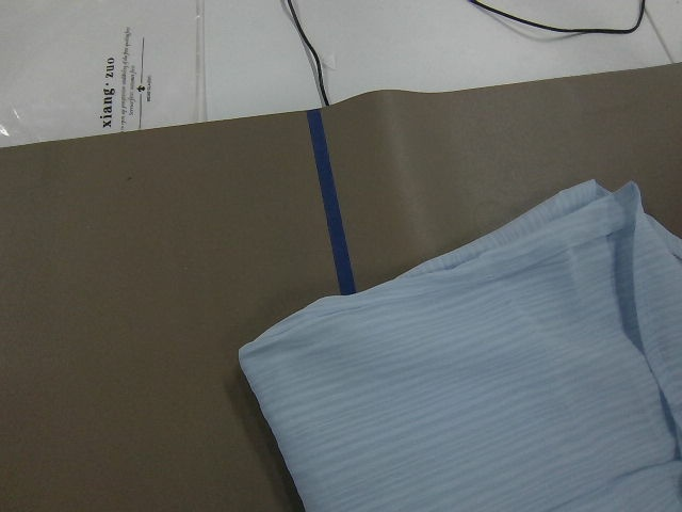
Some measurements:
Question: farther from camera: the spot at <32, 36> than the spot at <642, 482>?
Answer: yes

Question: What's the straight distance from the spot at <32, 36> over to the spot at <305, 177>, in inches? Answer in a sentence.
Answer: A straight line from the spot at <32, 36> to the spot at <305, 177> would be 15.2 inches long.

Question: What's the depth to the spot at <318, 203>, in inches? Answer in a sentence.
Answer: The distance between the lens and the spot at <318, 203> is 13.5 inches.

Question: Which is closer: the spot at <588, 200>, the spot at <671, 58>? Answer in a sentence.
Answer: Of the spot at <588, 200> and the spot at <671, 58>, nearest the camera position is the spot at <588, 200>.

Question: Estimate how far from the lens the spot at <305, 177> is. In inches, please. Answer in a sentence.
Answer: The camera is separated from the spot at <305, 177> by 13.8 inches.

Question: How far back from the lens is the spot at <579, 30>, in inches? Answer in a sentence.
Answer: The camera is separated from the spot at <579, 30> by 22.0 inches.

